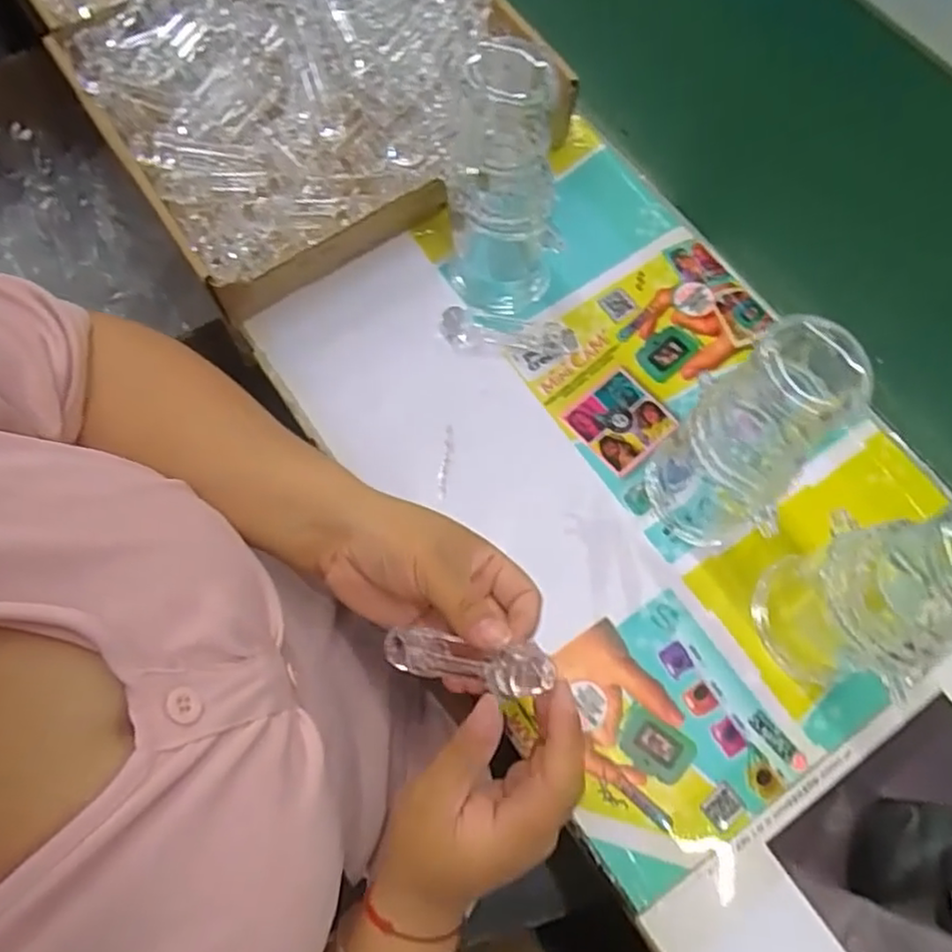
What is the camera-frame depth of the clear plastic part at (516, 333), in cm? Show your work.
Edge pixels: (439, 325), (578, 347)
Actual span across the line of sight ~ 10.1 cm
Apparent span = sqrt((578 - 439)**2 + (347 - 325)**2) = 141 px
Focal length ~ 690 px
Distance from the camera = focal length * actual span / apparent span = 690 * 10.1 / 141 = 49.4 cm
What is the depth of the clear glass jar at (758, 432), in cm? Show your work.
Edge pixels: (849, 332), (662, 526)
Actual span across the line of sight ~ 15.1 cm
Apparent span = sqrt((849 - 662)**2 + (526 - 332)**2) = 269 px
Distance from the camera = focal length * actual span / apparent span = 690 * 15.1 / 269 = 38.7 cm
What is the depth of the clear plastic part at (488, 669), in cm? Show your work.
Edge pixels: (384, 651), (555, 675)
Actual span across the line of sight ~ 8.3 cm
Apparent span = sqrt((555 - 384)**2 + (675 - 651)**2) = 173 px
Distance from the camera = focal length * actual span / apparent span = 690 * 8.3 / 173 = 33.1 cm
